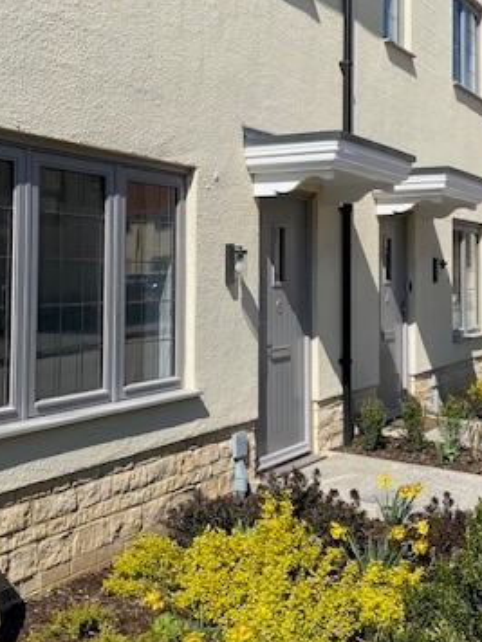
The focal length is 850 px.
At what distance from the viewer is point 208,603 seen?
4.19 meters

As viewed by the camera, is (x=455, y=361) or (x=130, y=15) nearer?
(x=130, y=15)

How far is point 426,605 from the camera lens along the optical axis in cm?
445

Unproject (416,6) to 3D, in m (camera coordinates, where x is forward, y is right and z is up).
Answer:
(11.01, 2.32, 4.16)

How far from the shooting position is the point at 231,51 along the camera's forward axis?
21.9 ft

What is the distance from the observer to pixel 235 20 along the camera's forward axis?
22.0 feet

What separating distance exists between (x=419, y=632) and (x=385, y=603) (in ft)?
0.69

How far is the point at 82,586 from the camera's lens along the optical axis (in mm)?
5206

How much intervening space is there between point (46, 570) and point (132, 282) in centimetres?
195

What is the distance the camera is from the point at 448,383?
12.8 m

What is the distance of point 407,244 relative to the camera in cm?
1140

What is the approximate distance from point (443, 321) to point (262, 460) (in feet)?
18.3

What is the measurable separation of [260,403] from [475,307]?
305 inches

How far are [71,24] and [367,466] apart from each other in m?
5.34

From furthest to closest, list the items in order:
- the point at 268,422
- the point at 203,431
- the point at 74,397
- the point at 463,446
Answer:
the point at 463,446 > the point at 268,422 > the point at 203,431 > the point at 74,397

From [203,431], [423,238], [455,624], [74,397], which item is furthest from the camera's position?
[423,238]

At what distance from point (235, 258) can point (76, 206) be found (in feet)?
6.13

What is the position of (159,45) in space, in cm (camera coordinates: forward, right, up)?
(576, -57, 193)

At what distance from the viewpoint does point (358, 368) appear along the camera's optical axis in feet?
31.6

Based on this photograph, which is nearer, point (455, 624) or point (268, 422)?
point (455, 624)

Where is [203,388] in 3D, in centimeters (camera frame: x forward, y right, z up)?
(651, -29, -51)

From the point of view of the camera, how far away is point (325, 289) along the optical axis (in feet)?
28.6

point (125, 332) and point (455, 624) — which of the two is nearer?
point (455, 624)
